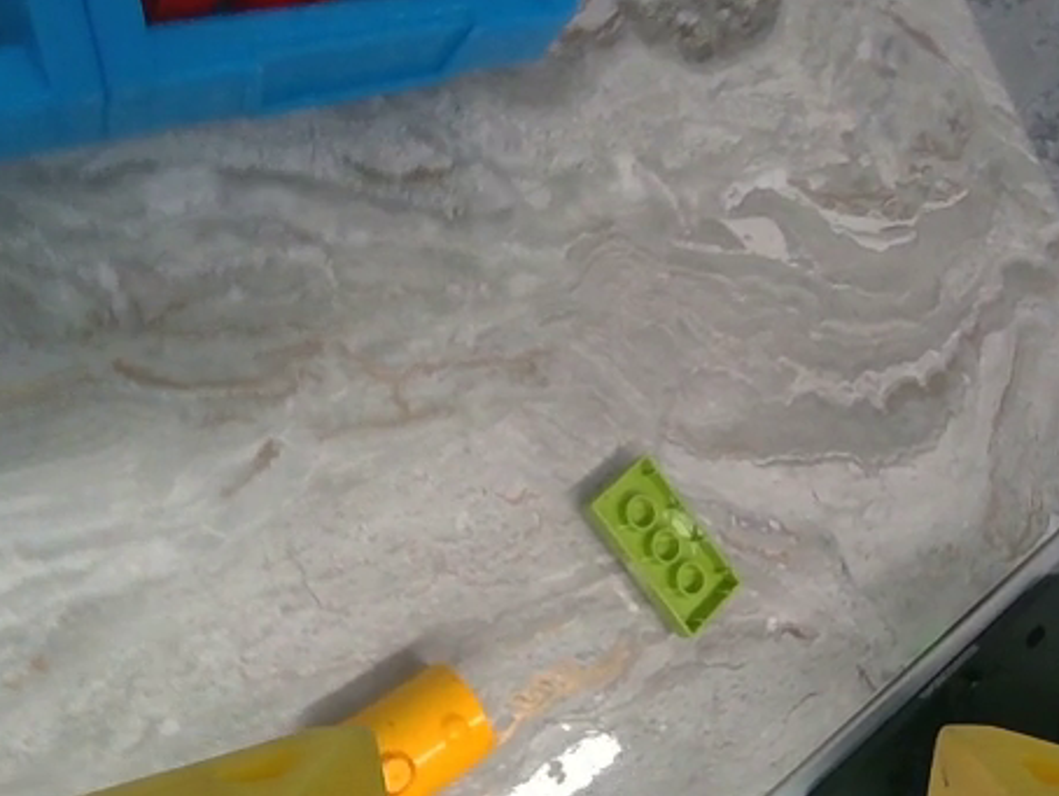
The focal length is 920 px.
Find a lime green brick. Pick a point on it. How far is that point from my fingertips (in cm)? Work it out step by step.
Where the fingertips would meet: at (656, 777), depth ≈ 9.3 cm
Lime green brick: at (661, 542), depth ≈ 34.6 cm
Forward = object depth − fingertip depth = 34.6 − 9.3 = 25.3 cm
Right of the fingertips ≈ 0.5 cm
Down from the fingertips ≈ 0.6 cm
Total distance = √(forward² + right² + down²) = √(25.3² + 0.5² + 0.6²) = 25.3 cm
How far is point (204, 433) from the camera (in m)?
0.280
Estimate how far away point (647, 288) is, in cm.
37.4
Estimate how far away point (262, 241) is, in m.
0.300
